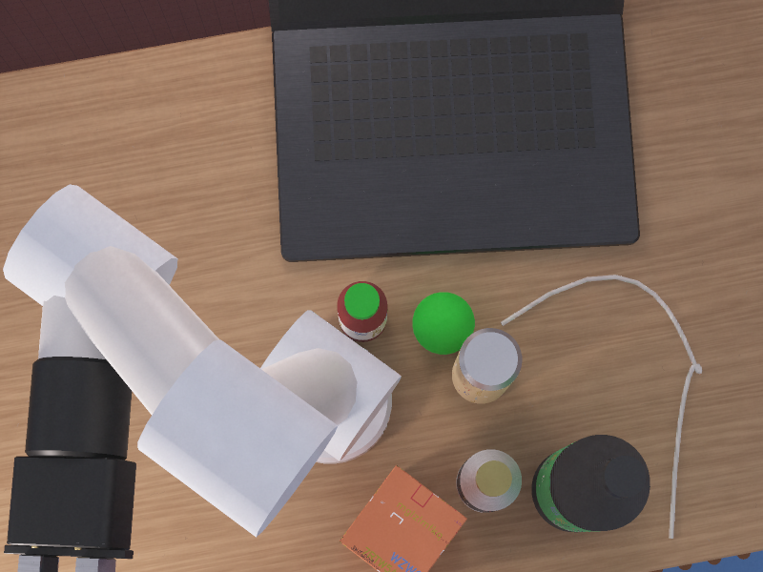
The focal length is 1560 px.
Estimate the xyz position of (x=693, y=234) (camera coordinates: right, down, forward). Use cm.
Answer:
(29.2, -4.8, 146.1)

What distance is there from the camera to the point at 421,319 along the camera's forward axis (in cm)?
139.9

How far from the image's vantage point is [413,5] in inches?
57.64

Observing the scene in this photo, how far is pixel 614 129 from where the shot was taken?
146.5cm

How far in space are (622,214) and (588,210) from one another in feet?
0.103

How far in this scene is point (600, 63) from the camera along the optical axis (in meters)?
1.475

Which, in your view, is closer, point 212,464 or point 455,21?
point 212,464

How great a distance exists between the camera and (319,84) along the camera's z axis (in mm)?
1471

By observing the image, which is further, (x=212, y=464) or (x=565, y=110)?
(x=565, y=110)

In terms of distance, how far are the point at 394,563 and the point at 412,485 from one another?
0.062m

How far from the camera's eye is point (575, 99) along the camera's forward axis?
4.817 feet

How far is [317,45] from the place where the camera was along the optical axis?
147.7 centimetres

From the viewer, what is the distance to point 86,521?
3.528 ft

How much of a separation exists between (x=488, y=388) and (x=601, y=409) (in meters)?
0.173

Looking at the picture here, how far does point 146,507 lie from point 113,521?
0.344 metres

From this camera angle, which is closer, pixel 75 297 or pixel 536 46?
pixel 75 297

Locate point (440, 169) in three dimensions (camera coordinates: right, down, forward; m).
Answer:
(0.055, -0.109, 1.458)

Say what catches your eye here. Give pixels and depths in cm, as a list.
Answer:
- bottle (362, 311): 133.8 cm
- laptop (451, 127): 146.3 cm
